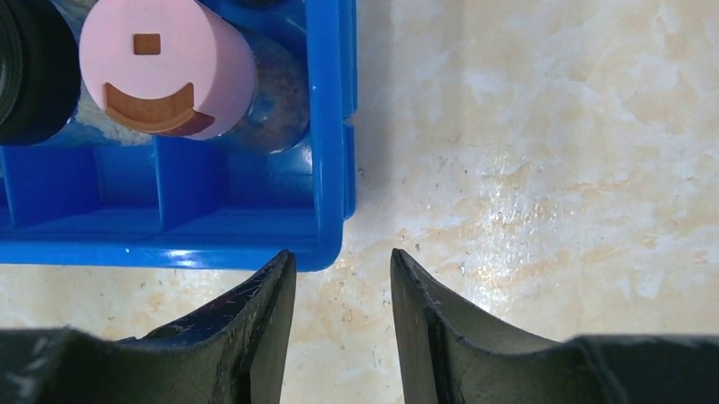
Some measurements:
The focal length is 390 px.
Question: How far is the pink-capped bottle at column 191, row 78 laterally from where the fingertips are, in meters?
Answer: Left 0.047 meters.

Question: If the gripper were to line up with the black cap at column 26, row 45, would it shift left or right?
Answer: Left.

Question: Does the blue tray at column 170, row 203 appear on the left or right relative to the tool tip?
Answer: Left.

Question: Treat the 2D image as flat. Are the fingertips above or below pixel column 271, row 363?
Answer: Above.

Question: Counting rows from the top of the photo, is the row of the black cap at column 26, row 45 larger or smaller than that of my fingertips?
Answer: Smaller.

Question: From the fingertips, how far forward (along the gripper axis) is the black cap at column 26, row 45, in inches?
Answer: 1.6 inches.

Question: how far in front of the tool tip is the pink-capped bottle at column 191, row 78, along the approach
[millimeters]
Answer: 27 millimeters.

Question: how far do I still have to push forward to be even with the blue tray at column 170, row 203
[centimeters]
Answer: 4.1 centimeters.

